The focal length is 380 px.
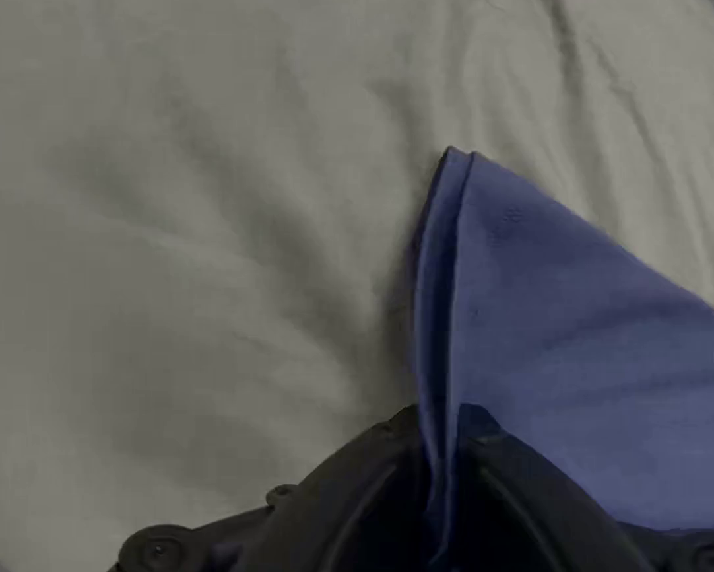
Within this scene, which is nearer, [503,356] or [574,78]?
[503,356]

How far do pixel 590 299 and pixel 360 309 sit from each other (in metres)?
0.088

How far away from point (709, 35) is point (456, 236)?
45.2 centimetres

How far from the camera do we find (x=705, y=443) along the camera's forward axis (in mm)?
119

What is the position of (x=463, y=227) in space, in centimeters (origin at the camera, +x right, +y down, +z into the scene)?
(3.7, -2.0, 12.5)

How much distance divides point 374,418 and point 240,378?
0.145ft

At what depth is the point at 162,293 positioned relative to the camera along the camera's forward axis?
118mm

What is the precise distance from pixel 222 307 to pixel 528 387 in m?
0.109

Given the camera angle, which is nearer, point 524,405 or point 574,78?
point 524,405

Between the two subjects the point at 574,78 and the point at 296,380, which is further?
the point at 574,78

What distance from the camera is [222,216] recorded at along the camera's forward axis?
0.125 meters

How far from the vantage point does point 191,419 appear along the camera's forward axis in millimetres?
113

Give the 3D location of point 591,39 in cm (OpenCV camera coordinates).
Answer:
(14.2, -15.8, 16.9)

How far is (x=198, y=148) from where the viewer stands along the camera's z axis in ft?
0.419

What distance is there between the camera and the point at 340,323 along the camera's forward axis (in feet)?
0.401

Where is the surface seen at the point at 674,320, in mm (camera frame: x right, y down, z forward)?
(140, 20, 126)

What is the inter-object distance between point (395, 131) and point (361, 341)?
0.262 ft

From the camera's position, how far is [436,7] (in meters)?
0.155

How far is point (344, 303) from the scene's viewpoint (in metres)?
0.123

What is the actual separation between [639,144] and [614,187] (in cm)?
4.4

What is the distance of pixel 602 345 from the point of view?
0.413 ft
